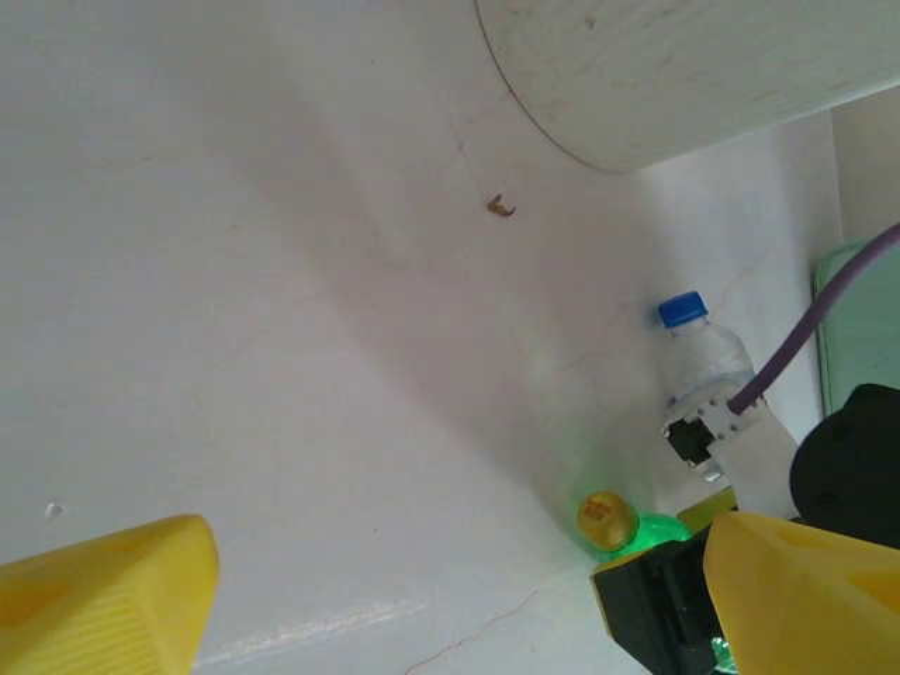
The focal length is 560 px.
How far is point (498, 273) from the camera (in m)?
0.33
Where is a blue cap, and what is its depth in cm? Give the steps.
Location: (679, 310)
Edge pixels: (661, 318), (702, 301)
Apparent span = √((702 - 661)² + (318 - 301)²) = 44 px
Real span ≈ 3.0 cm
Depth = focal length · real span / apparent span = 560 · 3.0 / 44 = 38.2 cm
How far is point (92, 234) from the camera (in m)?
0.21
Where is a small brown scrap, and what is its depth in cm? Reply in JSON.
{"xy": [495, 207], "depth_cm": 33.4}
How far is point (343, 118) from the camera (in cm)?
28.4
